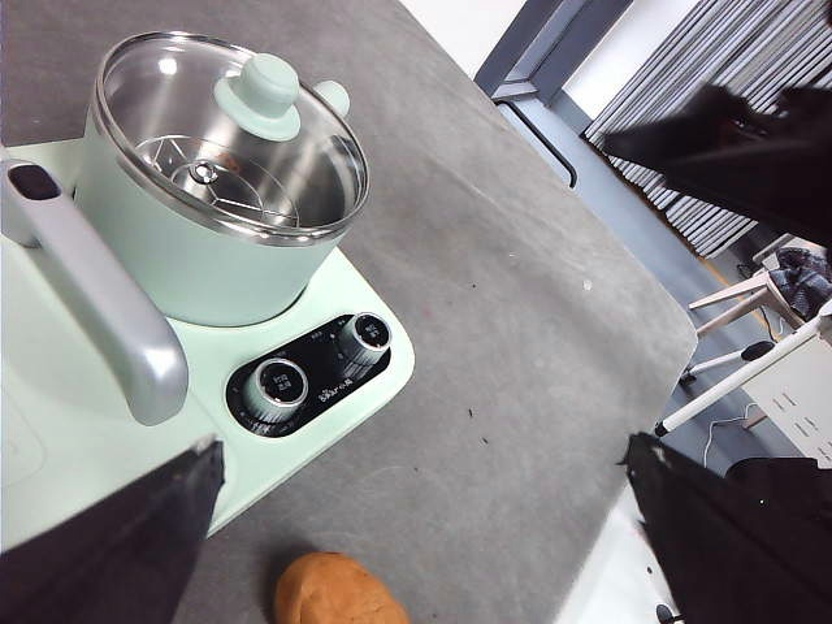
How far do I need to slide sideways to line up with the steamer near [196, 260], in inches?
5 left
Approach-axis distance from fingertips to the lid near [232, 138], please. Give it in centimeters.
25
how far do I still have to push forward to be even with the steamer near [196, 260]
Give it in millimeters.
197
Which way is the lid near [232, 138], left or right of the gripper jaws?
left
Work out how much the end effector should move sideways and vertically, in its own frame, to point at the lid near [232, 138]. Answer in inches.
4 left, 2 up
